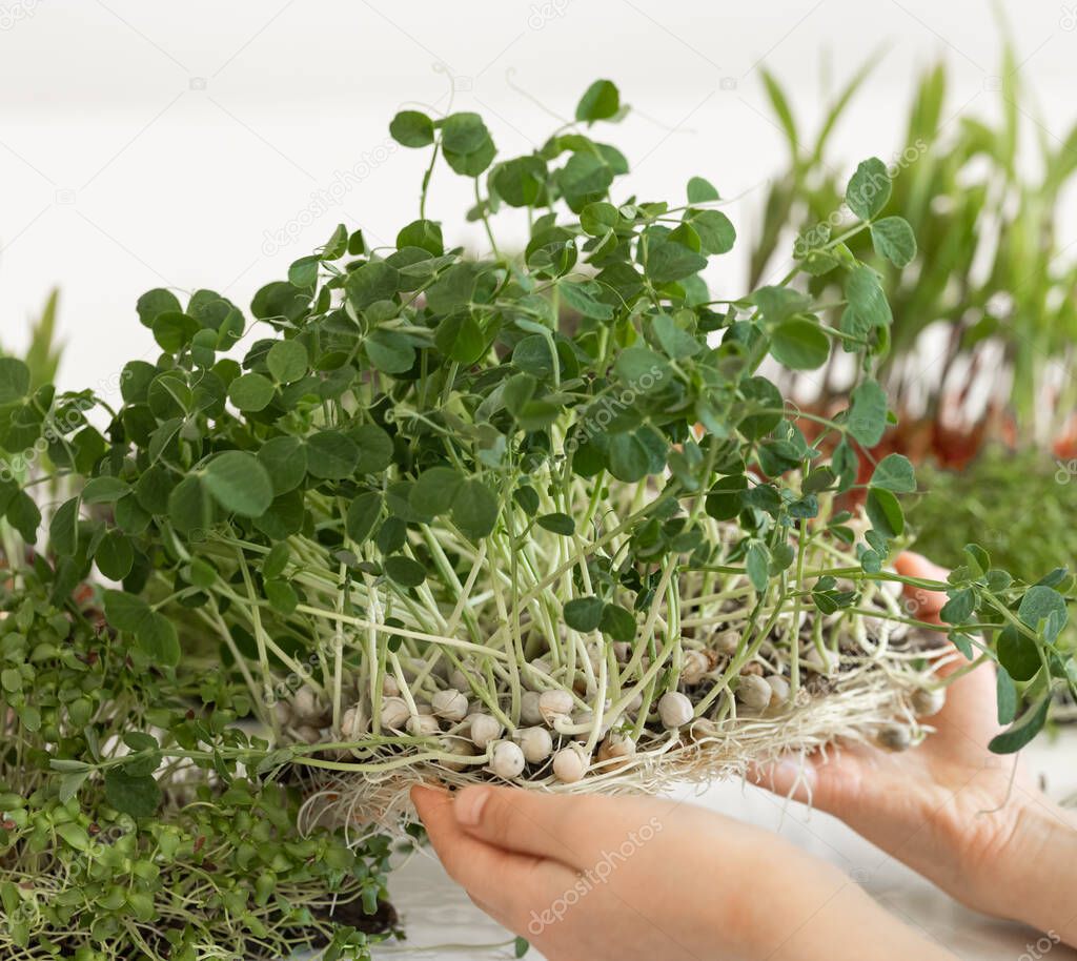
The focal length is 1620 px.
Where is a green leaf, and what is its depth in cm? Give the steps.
Location: (868, 413)
Endpoints: (866, 447), (869, 379)
Apparent span = √((869 - 866)² + (447 - 379)²) = 68 px
Actual span ≈ 1.8 cm
Distance = focal length × actual span / apparent span = 1620 × 1.8 / 68 = 42.9 cm
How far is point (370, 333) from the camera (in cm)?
44.5
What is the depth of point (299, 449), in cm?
43.4
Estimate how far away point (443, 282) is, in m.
0.435
